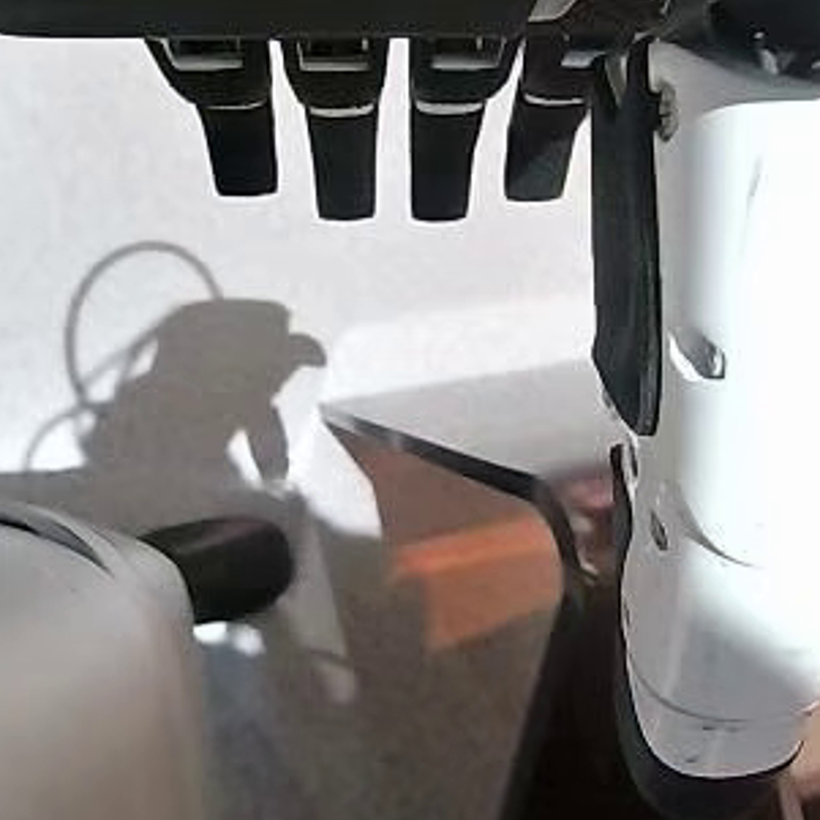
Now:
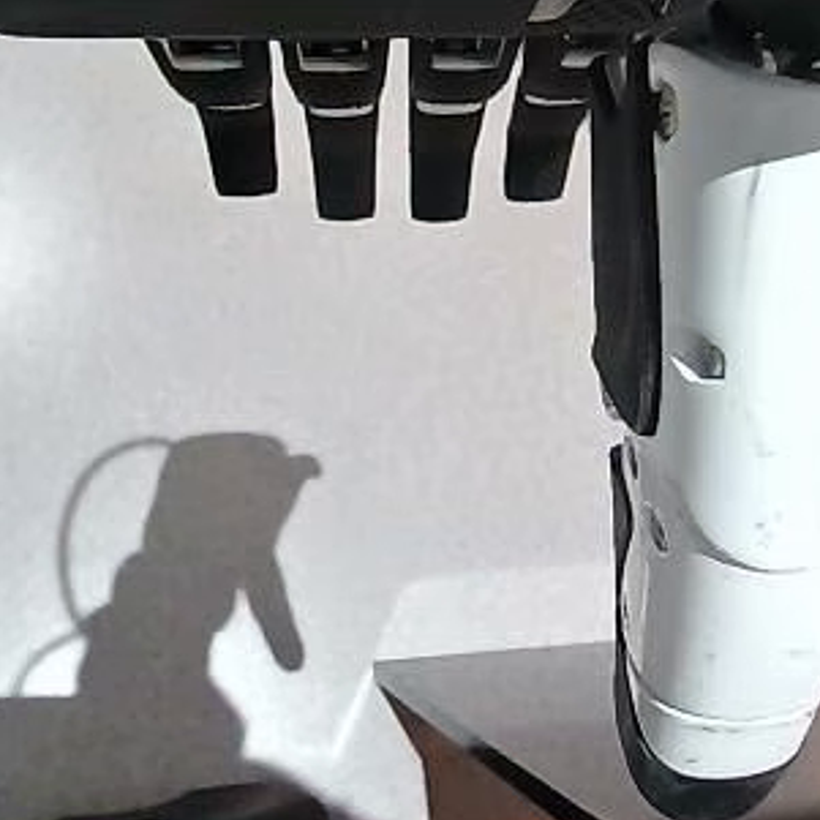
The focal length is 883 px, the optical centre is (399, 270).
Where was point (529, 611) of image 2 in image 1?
[467, 345]
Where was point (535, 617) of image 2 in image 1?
[472, 349]
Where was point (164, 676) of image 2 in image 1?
[113, 434]
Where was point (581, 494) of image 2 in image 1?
[512, 232]
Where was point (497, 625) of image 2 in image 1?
[436, 360]
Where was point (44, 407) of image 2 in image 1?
out of view
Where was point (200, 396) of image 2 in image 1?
[111, 164]
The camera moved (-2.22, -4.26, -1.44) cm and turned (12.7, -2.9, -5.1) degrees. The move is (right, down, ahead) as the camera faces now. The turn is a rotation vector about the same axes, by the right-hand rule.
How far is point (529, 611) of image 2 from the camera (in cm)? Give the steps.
In image 1: (467, 345)
Lens distortion: small
Corrected for the turn = (467, 345) rotated by (-12.7, 2.9, 5.1) degrees = (500, 558)
Shift in y = 558 - 611 = -53 px
Pixels from centre = 558 - 270 = 288 px
Depth = (focal length × move down - pixels from centre × move ahead) / shift = (883 × (-4.26) - 288 × (-1.44)) / (-53) = (-3761.58 - (-414.72)) / (-53) = -3346.86 / (-53) = 63.1 cm
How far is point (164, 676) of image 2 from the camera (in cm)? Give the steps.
In image 1: (113, 434)
Lens distortion: small
Corrected for the turn = (113, 434) rotated by (-12.7, 2.9, 5.1) degrees = (122, 618)
Shift in y = 618 - 676 = -58 px
Pixels from centre = 618 - 270 = 348 px
Depth = (focal length × move down - pixels from centre × move ahead) / shift = (883 × (-4.26) - 348 × (-1.44)) / (-58) = (-3761.58 - (-501.12)) / (-58) = -3260.46 / (-58) = 56.2 cm
